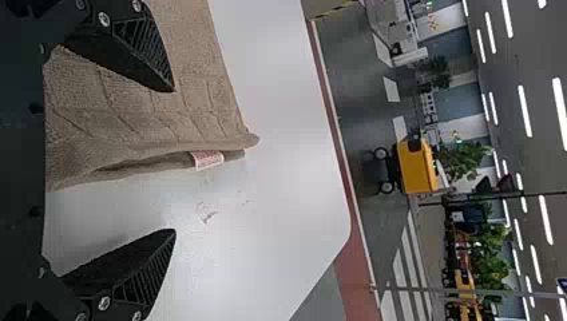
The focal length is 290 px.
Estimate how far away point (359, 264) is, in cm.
299.1
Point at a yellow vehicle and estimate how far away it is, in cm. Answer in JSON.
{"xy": [413, 153], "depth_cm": 387.5}
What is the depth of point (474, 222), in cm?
1178.6
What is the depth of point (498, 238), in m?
10.769
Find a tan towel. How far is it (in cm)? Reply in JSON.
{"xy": [125, 130], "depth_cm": 19.3}
